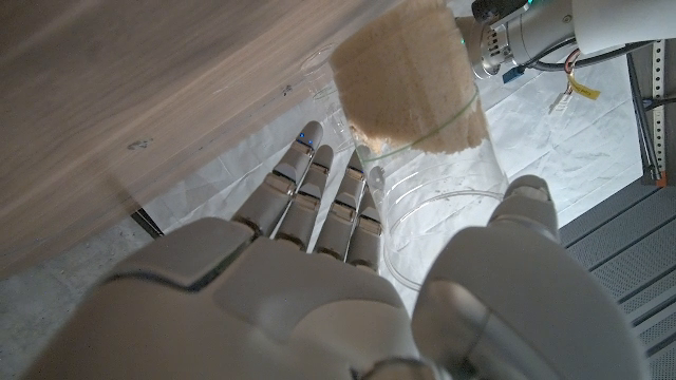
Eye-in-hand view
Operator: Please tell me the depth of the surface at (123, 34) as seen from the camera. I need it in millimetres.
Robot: 107 millimetres
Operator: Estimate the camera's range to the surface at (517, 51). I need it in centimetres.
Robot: 22.9 centimetres
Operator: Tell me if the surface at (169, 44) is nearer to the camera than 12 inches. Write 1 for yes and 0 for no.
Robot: 1
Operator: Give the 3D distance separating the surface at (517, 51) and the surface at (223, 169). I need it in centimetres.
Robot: 71.4 centimetres
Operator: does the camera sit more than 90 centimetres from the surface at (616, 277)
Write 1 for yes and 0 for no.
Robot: 1
